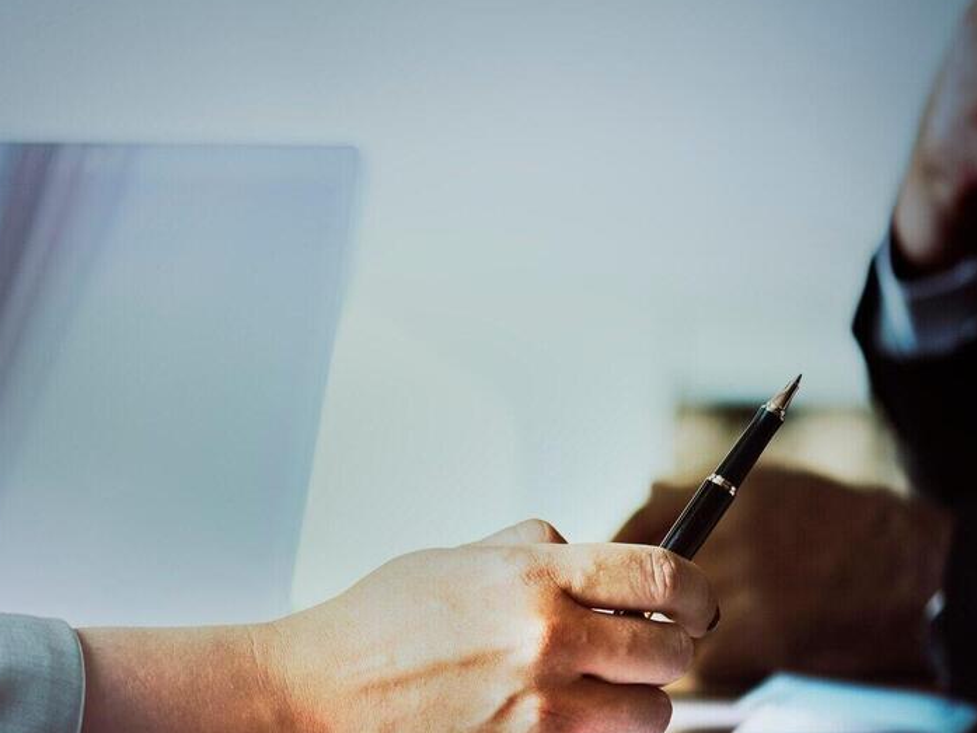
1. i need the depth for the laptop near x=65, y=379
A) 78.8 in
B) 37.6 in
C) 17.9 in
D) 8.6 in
B
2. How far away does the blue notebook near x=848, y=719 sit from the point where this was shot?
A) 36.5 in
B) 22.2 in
A
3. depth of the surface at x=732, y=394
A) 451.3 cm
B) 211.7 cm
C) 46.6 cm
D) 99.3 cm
D
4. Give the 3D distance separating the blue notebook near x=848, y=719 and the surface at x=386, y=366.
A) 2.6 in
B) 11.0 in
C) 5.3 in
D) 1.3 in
B
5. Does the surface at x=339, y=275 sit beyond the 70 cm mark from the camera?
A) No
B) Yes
B
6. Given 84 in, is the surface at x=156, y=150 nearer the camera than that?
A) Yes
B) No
A
